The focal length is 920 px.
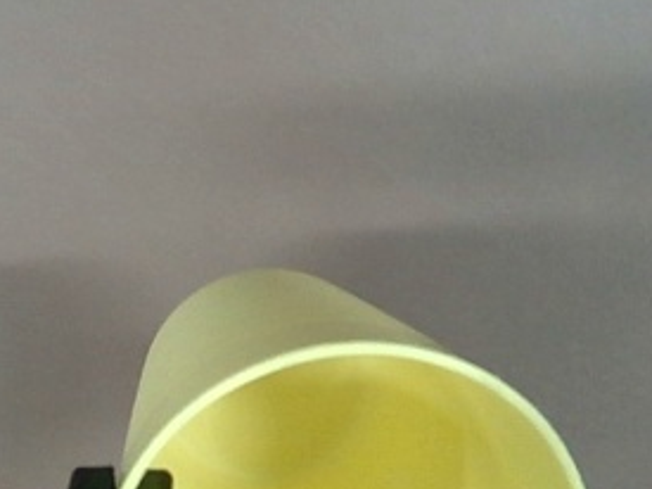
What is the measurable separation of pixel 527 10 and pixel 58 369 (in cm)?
19.2

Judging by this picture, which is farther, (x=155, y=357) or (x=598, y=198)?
(x=598, y=198)

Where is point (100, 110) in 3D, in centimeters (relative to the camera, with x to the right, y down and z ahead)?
(-7.1, -4.2, 28.3)

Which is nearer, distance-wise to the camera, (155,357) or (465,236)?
(155,357)

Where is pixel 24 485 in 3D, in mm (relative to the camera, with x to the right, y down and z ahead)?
(-102, 82, 302)

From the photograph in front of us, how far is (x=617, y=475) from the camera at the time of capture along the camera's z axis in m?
0.349

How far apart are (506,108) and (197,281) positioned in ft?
0.379

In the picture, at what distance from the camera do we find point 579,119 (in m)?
0.318

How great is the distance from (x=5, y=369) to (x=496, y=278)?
167 millimetres

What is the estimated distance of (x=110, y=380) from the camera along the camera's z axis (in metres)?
0.301

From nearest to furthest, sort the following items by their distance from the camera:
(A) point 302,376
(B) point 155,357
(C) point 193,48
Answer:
(B) point 155,357 → (A) point 302,376 → (C) point 193,48

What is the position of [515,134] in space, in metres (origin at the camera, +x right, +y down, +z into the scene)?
(0.061, -0.037, 0.314)

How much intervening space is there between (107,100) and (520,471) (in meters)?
0.171

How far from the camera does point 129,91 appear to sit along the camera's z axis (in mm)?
283

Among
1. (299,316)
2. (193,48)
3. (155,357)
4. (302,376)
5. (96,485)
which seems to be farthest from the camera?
(193,48)

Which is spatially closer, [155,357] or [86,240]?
[155,357]

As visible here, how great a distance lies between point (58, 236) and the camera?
28.7 cm

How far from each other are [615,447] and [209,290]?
17.0cm

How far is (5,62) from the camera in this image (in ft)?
0.896

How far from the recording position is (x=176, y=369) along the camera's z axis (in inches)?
6.85

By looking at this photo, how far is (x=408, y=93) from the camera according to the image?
30.4 cm

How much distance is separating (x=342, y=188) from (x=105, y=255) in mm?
80

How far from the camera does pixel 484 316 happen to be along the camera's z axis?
1.067 feet
